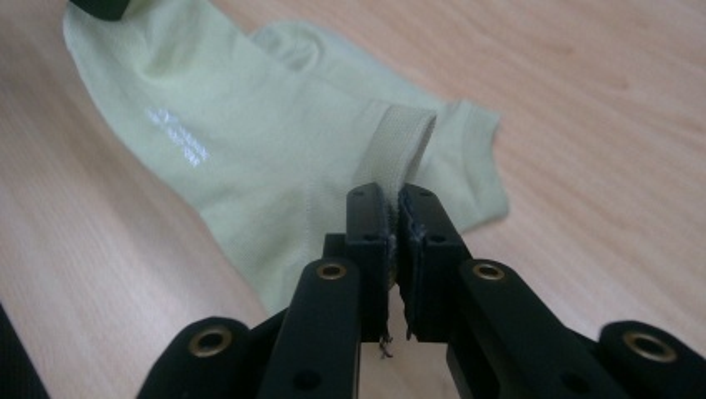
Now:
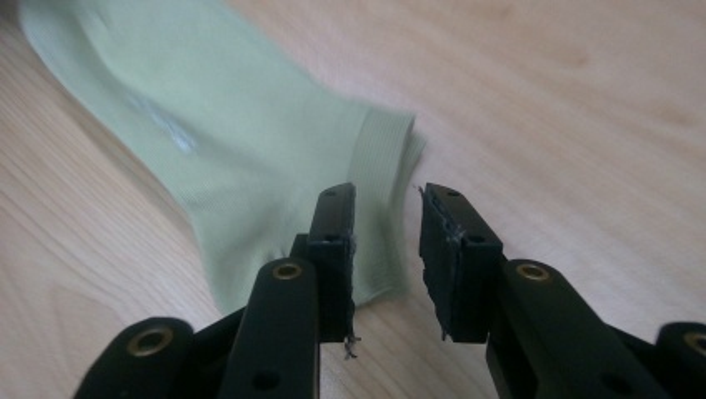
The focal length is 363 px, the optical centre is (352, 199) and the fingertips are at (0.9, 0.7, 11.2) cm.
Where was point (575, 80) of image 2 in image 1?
[621, 98]
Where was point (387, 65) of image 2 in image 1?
[488, 77]
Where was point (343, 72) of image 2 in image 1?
[458, 79]
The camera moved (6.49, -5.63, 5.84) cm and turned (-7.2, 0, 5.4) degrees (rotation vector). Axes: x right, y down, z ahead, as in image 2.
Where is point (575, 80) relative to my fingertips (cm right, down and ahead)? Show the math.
Match in image 1: (621, 98)
Lens distortion: small
With the camera's turn undone = (621, 98) rotated by (7.2, 0, -5.4) degrees = (621, 20)
Parallax in y = 20 − 80 = -60 px
Pixels from centre = 20 − 199 = -179 px
Depth = (focal length × move down − pixels from centre × move ahead) ÷ parallax = (363 × (-5.63) − (-179) × 5.84) ÷ (-60) = (-2043.69 − (-1045.36)) ÷ (-60) = -998.33 ÷ (-60) = 16.6 cm
Right of the camera = (x − centre x) × depth ÷ focal length = (575 − 352) × 16.6 ÷ 363 = 10.2 cm
Down from the camera = (y − centre y) × depth ÷ focal length = (80 − 199) × 16.6 ÷ 363 = -5.4 cm
Offset = (right, down, depth) − fingertips = (10.2, -5.4, 16.6) − (0.9, 0.7, 11.2) = (9.3, -6.1, 5.4) cm
Is that point where the fingertips would close? no
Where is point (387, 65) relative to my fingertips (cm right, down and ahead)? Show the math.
Match in image 1: (488, 77)
Lens distortion: small
With the camera's turn undone = (488, 77) rotated by (7.2, 0, -5.4) degrees = (481, 10)
Parallax in x = 481 − 387 = 94 px
Pixels from centre = 481 − 352 = 129 px
Depth = (focal length × move right − pixels from centre × move ahead) ÷ parallax = (363 × 6.49 − 129 × 5.84) ÷ 94 = (2355.87 − 753.36) ÷ 94 = 1602.51 ÷ 94 = 17.0 cm
Right of the camera = (x − centre x) × depth ÷ focal length = (387 − 352) × 17.0 ÷ 363 = 1.6 cm
Down from the camera = (y − centre y) × depth ÷ focal length = (65 − 199) × 17.0 ÷ 363 = -6.3 cm
Offset = (right, down, depth) − fingertips = (1.6, -6.3, 17.0) − (0.9, 0.7, 11.2) = (0.7, -7.0, 5.8) cm
Is that point where the fingertips would close? no
